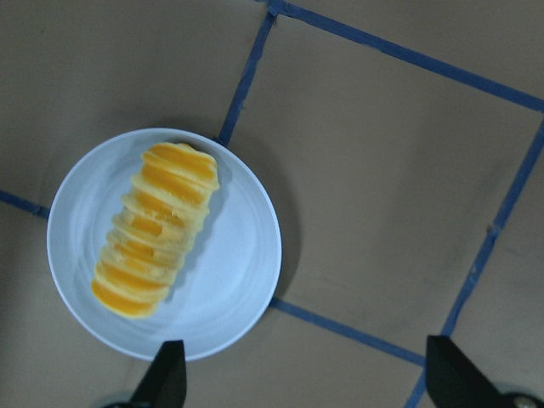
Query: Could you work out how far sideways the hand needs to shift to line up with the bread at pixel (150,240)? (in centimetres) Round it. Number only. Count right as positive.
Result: -11
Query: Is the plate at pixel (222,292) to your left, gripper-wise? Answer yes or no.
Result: Yes.
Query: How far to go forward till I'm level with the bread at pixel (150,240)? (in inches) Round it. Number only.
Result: 6
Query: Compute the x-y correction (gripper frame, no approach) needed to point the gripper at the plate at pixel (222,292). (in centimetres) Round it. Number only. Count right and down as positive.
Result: -6, 4
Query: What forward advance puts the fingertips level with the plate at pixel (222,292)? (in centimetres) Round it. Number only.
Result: 18
